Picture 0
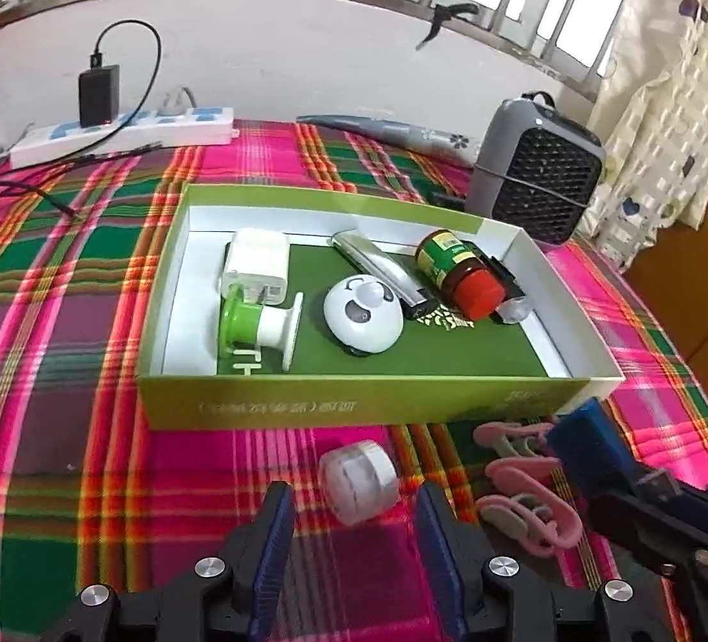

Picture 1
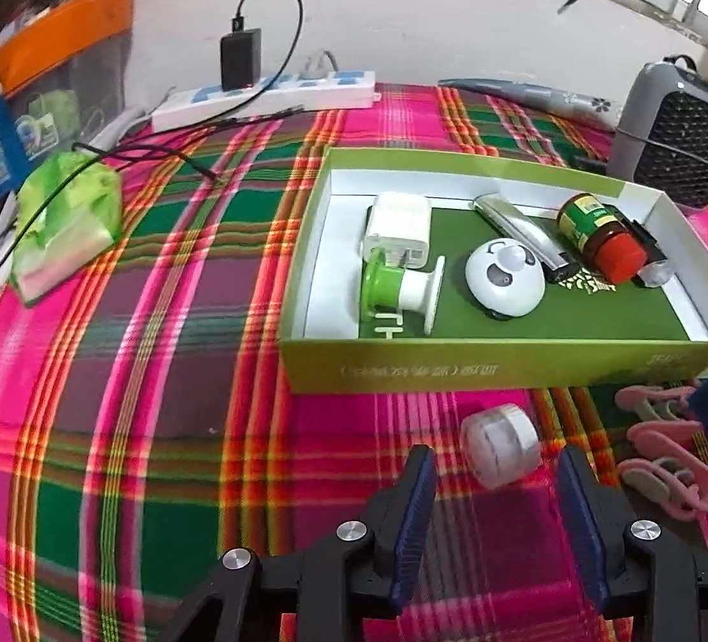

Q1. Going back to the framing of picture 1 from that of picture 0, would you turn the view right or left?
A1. Left

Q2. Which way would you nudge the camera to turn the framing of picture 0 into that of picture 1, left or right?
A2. Left

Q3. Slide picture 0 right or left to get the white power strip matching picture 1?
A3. Right

